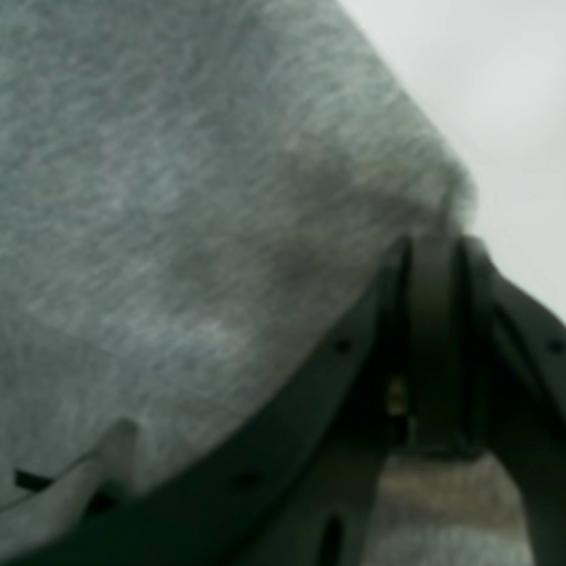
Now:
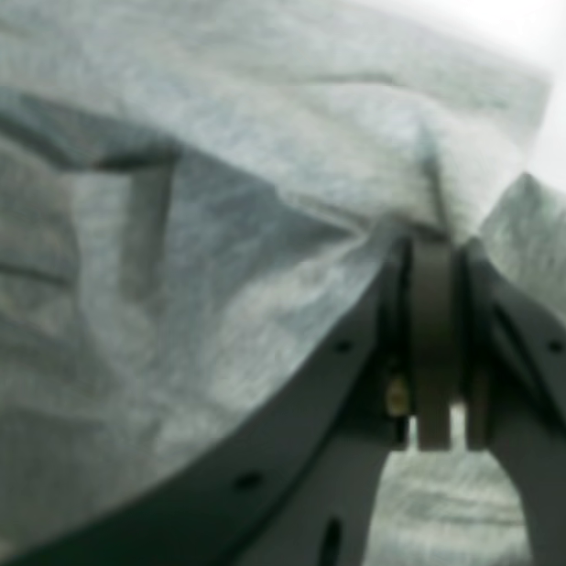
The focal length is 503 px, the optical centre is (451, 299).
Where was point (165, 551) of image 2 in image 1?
on the gripper
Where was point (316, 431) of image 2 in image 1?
on the gripper
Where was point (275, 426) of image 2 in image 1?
on the gripper
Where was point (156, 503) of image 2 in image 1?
on the gripper
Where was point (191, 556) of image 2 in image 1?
on the gripper
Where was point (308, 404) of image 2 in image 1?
on the gripper
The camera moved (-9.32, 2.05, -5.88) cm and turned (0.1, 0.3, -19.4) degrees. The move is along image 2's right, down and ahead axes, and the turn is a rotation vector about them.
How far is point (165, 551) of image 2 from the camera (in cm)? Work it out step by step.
In image 1: it moves with the camera, so can't triangulate
Depth ≈ 4.8 cm
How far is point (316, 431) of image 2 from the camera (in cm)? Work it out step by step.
In image 1: it moves with the camera, so can't triangulate
Depth ≈ 6.5 cm
